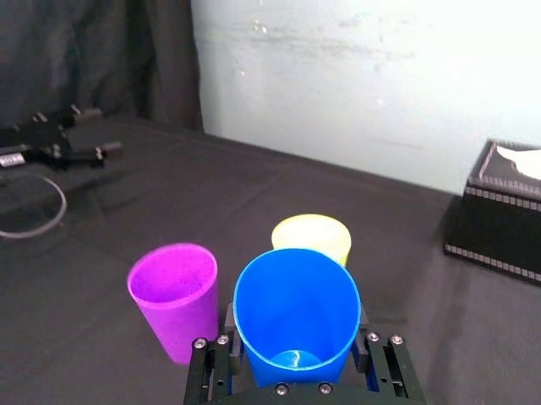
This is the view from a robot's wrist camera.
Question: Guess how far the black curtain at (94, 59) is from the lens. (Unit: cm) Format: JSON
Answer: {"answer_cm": 77.7}

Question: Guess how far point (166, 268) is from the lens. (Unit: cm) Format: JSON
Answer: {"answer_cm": 27.0}

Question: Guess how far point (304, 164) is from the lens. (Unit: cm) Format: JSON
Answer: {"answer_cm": 57.7}

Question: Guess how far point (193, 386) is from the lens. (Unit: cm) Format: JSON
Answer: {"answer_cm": 13.5}

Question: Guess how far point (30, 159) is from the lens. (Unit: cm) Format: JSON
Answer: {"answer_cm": 36.9}

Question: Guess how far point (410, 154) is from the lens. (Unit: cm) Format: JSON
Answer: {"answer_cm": 75.4}

